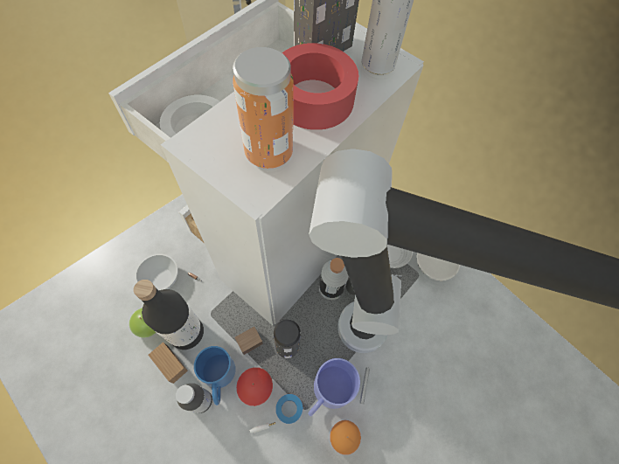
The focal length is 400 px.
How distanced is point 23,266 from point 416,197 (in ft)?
6.10

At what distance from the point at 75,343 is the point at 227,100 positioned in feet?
2.20

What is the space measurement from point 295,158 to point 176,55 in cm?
27.3

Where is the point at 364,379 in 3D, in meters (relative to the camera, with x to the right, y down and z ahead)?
(0.120, 0.322, 0.886)

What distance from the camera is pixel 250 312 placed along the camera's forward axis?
0.95 meters

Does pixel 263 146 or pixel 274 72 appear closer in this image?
pixel 274 72

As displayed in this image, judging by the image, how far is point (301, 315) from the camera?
95.1 centimetres

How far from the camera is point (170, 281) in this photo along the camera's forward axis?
97.1 cm

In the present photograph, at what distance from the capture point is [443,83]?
2.36m

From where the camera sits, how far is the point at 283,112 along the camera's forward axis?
1.430ft

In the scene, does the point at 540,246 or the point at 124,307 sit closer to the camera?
the point at 540,246

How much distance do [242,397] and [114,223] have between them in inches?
52.63

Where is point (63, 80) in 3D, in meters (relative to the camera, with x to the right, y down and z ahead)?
(-1.337, -0.823, 2.240)

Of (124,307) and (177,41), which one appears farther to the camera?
(177,41)

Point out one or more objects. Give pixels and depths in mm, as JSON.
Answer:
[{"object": "jar", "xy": [265, 106], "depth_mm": 416}, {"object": "block", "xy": [248, 340], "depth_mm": 891}, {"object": "mug", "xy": [214, 370], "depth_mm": 887}]

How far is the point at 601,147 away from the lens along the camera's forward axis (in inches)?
86.09

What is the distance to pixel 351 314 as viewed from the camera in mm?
920

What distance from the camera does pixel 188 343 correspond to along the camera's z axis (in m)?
0.87
